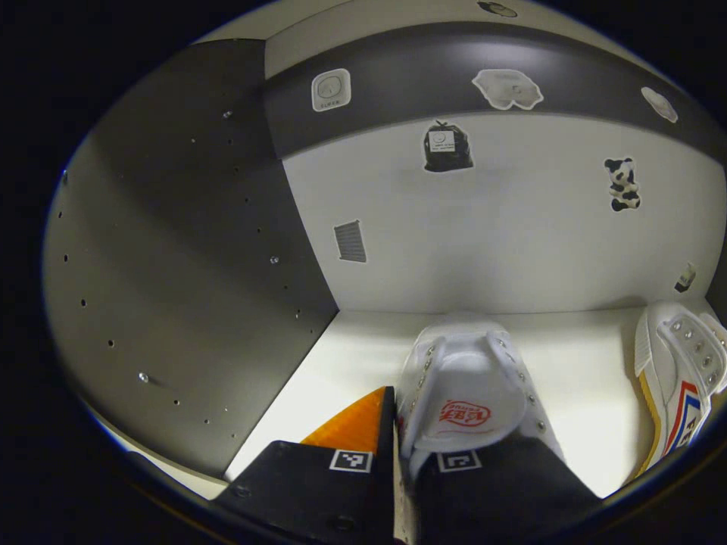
whats closer to the camera the spot at pixel (286, 179) or the spot at pixel (585, 260)

the spot at pixel (585, 260)

For this image, is the camera closer to the spot at pixel (241, 259) or not, when compared with the spot at pixel (332, 287)?

yes

the camera and the spot at pixel (276, 140) less than 9 cm apart?

no

